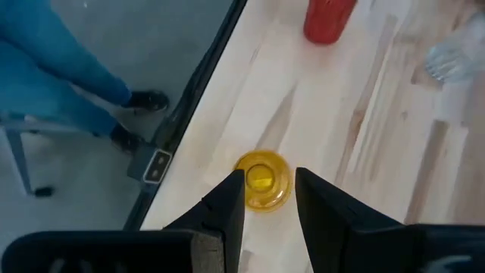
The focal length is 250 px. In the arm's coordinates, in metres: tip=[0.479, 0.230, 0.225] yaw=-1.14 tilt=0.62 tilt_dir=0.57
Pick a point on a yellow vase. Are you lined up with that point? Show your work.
Yellow vase: pixel (261, 180)
Where the gripper would land if lowered vertically: (271, 189)
Error right in the picture ≈ -0.009 m
Error up in the picture ≈ 0.007 m
Picture right, in the arm's axes = (cos(yaw), sin(yaw)) = (cos(-1.14), sin(-1.14)) = (0.418, -0.909)
Picture up, in the arm's axes = (-sin(yaw), cos(yaw)) = (0.909, 0.418)
Move = error right × picture right + error up × picture up = -0.009 × (0.418, -0.909) + 0.007 × (0.909, 0.418) = (0.003, 0.011) m
Target = tip + move = (0.479, 0.230) + (0.003, 0.011) = (0.482, 0.241) m
Distance to move = √(0.003² + 0.011²) = 0.011 m
Lined up (within 0.02 m)? 0.011 < 0.02, so yes
